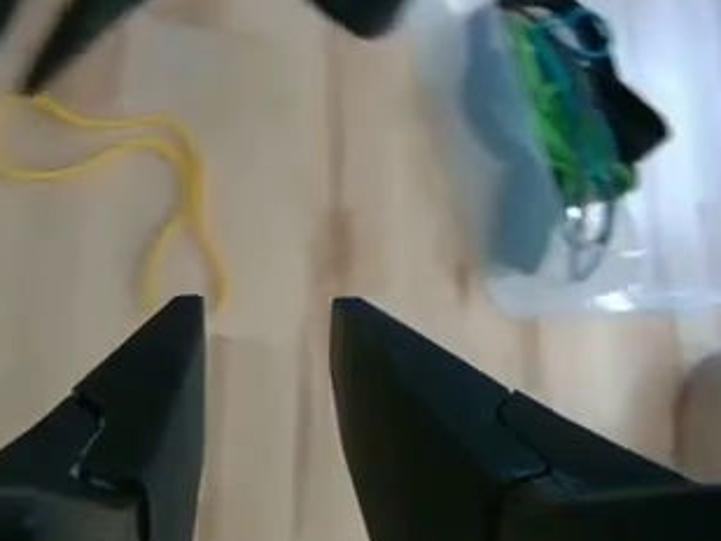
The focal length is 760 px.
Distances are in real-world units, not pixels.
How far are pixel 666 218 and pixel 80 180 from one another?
336 mm

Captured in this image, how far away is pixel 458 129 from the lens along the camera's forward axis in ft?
1.261

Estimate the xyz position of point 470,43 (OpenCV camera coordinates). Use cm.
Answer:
(5.5, -11.7, 39.7)

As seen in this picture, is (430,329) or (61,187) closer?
(61,187)

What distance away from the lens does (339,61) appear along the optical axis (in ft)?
1.149

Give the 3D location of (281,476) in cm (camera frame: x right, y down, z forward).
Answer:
(-3.1, 7.7, 29.1)

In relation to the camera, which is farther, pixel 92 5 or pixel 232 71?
pixel 232 71

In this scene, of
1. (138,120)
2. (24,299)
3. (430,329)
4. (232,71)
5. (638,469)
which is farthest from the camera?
(430,329)

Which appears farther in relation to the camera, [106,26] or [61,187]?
[61,187]

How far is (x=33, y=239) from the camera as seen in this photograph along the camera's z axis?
0.252m

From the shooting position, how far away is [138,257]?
0.274 meters

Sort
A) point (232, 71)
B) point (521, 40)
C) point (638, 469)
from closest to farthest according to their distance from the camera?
point (638, 469) → point (232, 71) → point (521, 40)

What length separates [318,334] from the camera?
0.314 m

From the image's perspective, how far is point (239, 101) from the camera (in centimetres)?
31.4

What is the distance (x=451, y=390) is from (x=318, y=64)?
284 mm

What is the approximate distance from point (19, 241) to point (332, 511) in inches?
6.14

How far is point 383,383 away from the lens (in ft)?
0.291

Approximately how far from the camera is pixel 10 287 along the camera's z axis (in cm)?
24.4

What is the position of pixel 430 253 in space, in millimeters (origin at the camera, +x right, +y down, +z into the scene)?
(30, -9, 357)

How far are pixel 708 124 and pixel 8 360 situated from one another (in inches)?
17.51

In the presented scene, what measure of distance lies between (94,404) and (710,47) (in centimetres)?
55.4

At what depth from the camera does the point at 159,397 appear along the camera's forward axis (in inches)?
2.82

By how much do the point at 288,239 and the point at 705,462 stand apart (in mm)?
241
